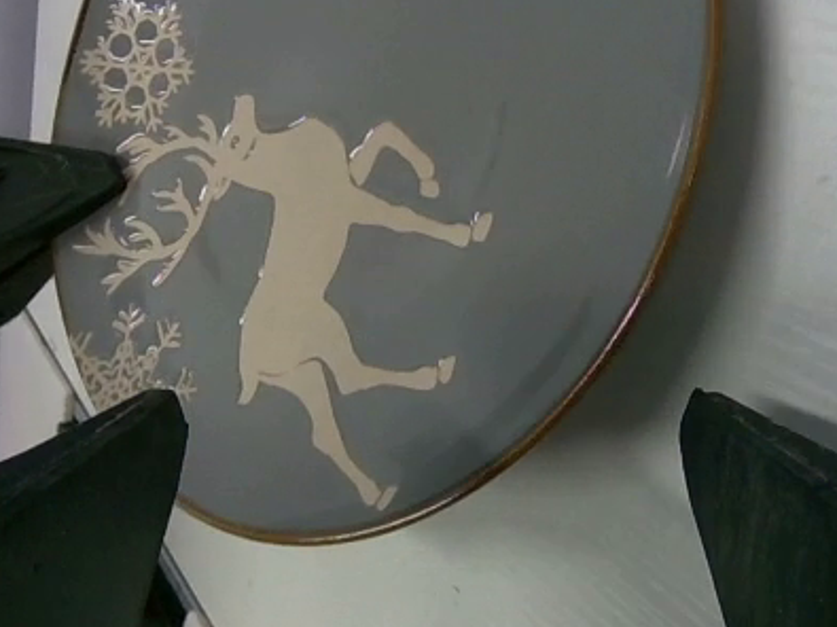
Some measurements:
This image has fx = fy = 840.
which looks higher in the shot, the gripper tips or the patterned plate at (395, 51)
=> the patterned plate at (395, 51)
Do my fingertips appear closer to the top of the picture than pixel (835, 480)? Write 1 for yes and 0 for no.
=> 1
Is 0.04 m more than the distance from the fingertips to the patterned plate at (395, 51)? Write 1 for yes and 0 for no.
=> 0
